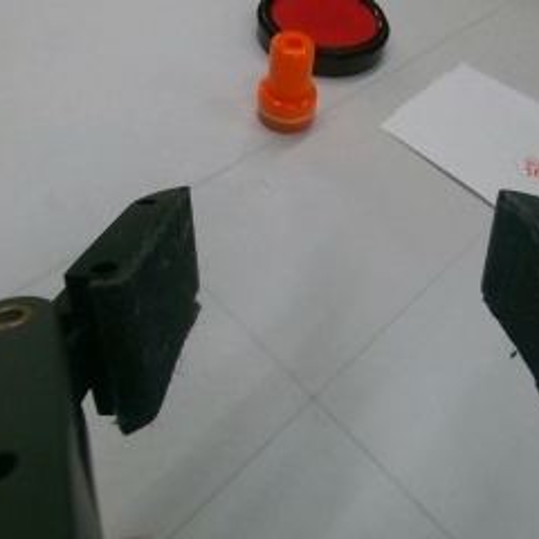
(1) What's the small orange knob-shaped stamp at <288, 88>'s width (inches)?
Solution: ~0.9 in
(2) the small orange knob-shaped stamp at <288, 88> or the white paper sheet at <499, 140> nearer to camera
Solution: the small orange knob-shaped stamp
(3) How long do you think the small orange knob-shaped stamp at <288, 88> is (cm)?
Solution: ~3.9 cm
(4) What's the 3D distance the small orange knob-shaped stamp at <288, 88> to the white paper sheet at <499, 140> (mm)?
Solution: ~106 mm
